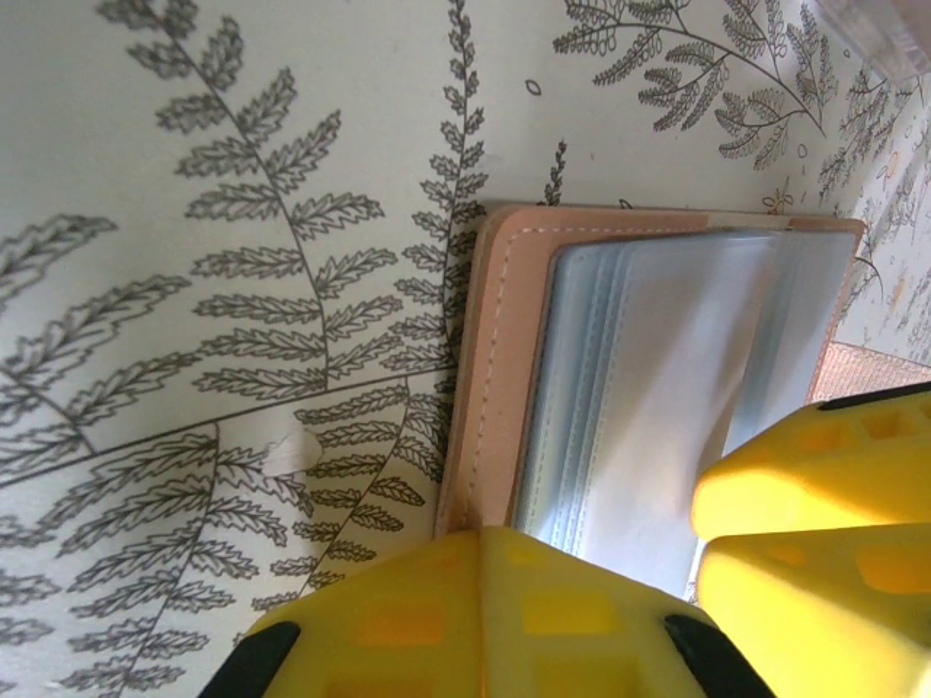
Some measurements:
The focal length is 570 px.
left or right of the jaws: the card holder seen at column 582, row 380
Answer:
right
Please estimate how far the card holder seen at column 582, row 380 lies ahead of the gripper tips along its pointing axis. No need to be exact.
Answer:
~11 millimeters
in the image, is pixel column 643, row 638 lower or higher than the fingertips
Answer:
lower
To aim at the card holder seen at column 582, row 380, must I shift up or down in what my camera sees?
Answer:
up
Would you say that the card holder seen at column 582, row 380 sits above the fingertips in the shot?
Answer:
yes
